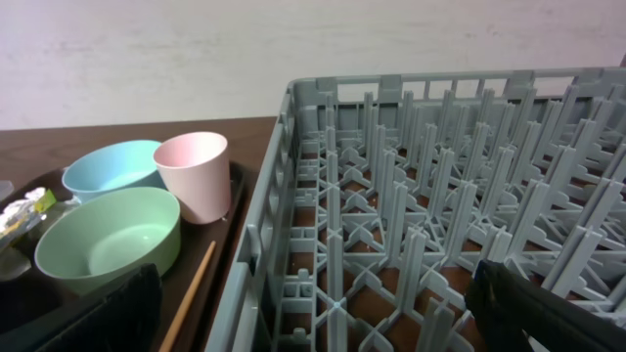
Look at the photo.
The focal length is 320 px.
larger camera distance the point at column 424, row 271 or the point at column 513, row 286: the point at column 424, row 271
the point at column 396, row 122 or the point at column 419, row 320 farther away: the point at column 396, row 122
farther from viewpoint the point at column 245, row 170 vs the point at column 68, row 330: the point at column 245, row 170
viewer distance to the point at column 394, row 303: 253 millimeters
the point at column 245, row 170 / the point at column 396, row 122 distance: 236 millimeters
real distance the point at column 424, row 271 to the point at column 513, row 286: 203 millimeters
